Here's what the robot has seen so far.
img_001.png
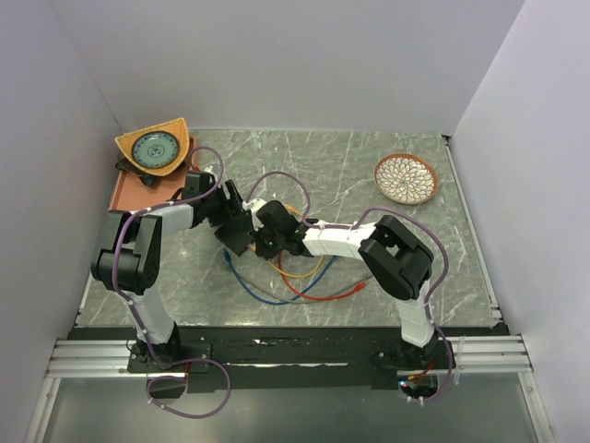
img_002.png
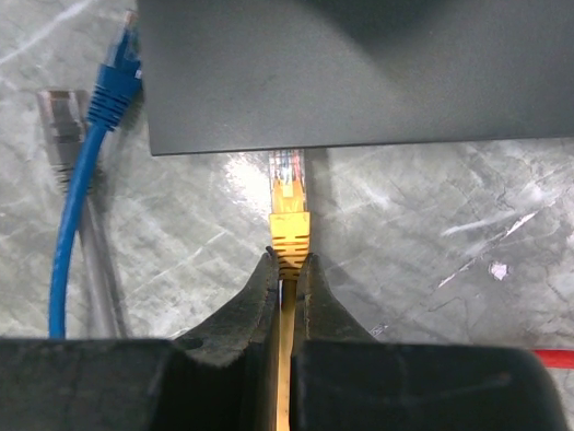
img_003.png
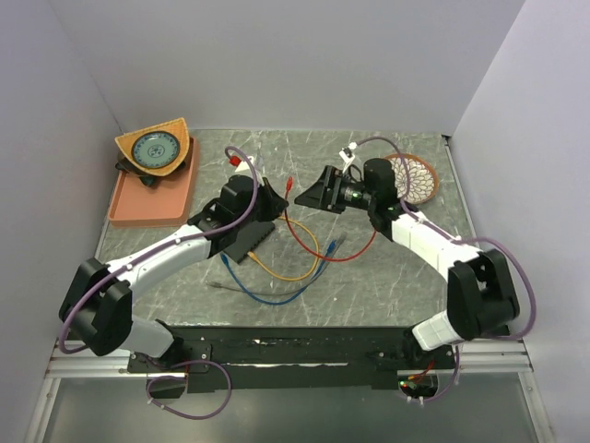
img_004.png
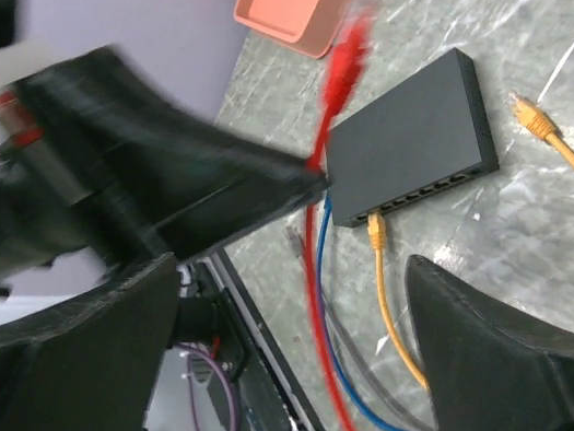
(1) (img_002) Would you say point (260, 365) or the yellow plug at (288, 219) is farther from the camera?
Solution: The yellow plug at (288, 219) is further.
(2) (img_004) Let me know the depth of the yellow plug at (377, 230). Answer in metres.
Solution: 0.377 m, roughly.
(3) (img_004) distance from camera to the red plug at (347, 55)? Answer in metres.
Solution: The red plug at (347, 55) sits about 0.147 m away.
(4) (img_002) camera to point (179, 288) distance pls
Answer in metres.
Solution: Maybe 0.176 m.
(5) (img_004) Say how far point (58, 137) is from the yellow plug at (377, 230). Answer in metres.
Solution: Around 0.269 m.
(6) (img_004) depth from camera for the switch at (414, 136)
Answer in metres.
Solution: 0.348 m from the camera.
